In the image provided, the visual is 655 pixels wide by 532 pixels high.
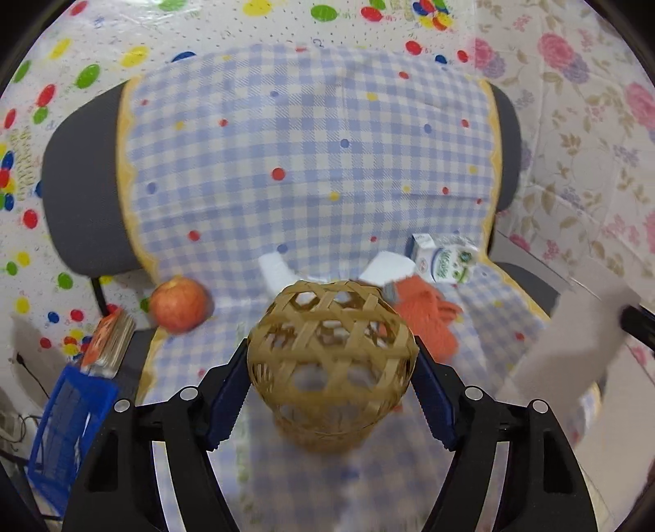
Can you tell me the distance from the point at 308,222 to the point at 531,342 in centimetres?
34.5

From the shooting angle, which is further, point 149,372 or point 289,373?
point 149,372

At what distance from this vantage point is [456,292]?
35.0 cm

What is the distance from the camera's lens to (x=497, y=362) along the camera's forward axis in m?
0.242

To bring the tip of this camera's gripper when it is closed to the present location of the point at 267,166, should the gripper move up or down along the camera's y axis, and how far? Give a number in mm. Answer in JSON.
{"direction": "up", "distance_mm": 160}

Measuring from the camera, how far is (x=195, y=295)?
29.4 centimetres

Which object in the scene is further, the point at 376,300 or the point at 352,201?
the point at 352,201

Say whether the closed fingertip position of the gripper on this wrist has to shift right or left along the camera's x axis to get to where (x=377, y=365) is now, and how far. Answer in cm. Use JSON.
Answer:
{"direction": "right", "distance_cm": 1.8}

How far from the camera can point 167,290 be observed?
0.274 m

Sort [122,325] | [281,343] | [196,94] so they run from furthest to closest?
[122,325] > [196,94] > [281,343]

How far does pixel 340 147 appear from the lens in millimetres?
276

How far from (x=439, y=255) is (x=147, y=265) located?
419mm

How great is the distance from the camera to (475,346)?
0.870 ft

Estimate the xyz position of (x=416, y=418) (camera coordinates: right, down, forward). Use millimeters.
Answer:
(78, 126, 193)

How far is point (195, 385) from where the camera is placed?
0.231 m

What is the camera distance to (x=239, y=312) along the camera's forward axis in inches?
12.97

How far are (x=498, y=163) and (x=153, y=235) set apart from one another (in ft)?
1.794

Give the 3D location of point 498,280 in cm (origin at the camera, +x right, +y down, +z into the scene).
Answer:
(29.1, 0.4, 36.6)

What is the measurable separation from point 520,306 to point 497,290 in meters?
0.051

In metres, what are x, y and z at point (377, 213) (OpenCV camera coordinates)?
(0.065, -0.088, 0.333)

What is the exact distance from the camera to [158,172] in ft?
0.750

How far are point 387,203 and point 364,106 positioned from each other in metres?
0.137

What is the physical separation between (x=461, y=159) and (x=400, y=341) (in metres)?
0.360

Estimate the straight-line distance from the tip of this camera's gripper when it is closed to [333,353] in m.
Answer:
0.045

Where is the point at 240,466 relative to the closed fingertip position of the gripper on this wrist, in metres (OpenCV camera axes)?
(-0.076, 0.127, 0.032)

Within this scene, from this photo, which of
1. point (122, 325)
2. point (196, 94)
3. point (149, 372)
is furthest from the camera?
point (122, 325)

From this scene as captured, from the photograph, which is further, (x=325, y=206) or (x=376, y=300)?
(x=325, y=206)
